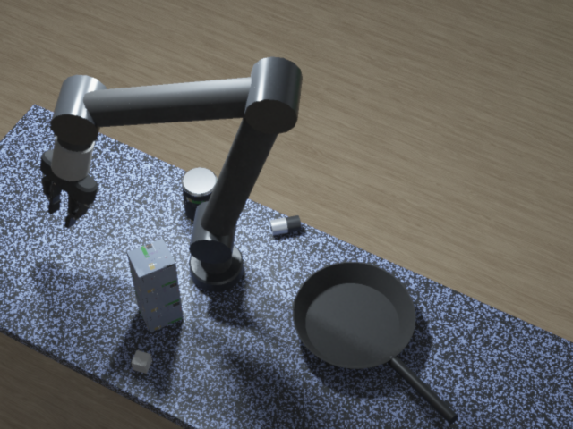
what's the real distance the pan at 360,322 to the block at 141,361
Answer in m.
0.43 m

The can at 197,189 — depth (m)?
2.02 m

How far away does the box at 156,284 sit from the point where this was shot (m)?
1.83 m

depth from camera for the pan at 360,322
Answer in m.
1.97 m

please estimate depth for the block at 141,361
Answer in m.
1.88 m

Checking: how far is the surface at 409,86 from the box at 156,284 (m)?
1.59 m

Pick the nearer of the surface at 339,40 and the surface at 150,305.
the surface at 150,305

